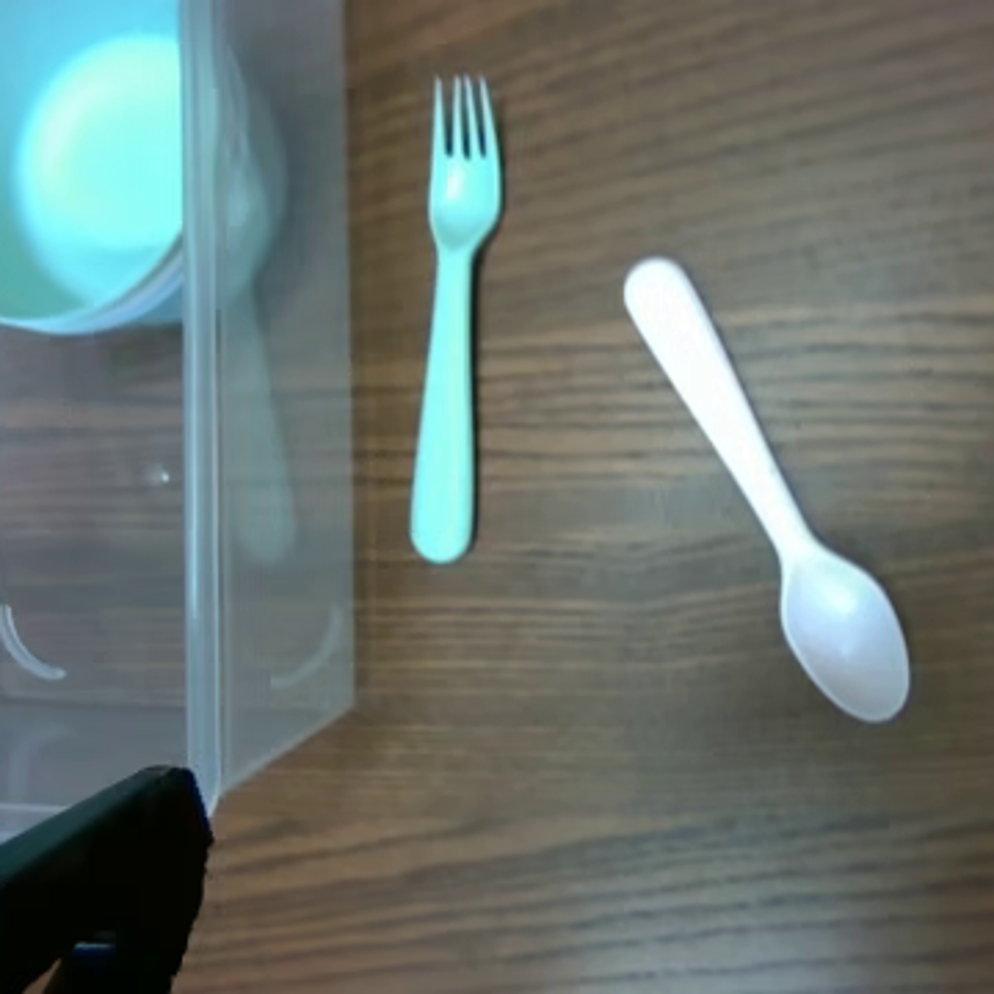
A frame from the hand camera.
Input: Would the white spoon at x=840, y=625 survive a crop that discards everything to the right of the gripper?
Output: No
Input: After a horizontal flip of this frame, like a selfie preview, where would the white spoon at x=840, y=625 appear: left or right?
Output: Left
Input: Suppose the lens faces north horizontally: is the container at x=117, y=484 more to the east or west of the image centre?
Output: West
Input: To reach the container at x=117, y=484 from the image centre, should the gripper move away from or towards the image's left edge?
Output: Towards
